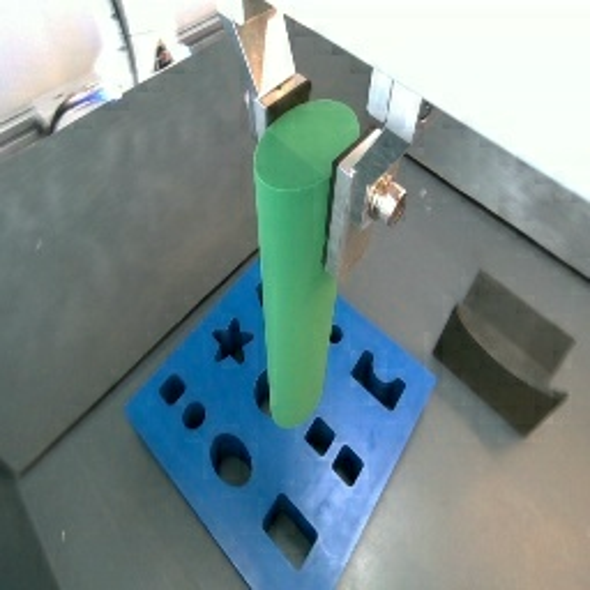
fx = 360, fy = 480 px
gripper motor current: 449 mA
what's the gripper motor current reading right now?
449 mA

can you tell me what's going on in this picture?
a metal gripper is holding a long green peg above a blue board with holes of different shapes, with a dark curved block lying off to the side.

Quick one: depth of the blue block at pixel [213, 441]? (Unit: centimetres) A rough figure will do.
35

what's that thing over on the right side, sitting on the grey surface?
a dark block with a curved cut-out

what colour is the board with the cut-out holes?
blue

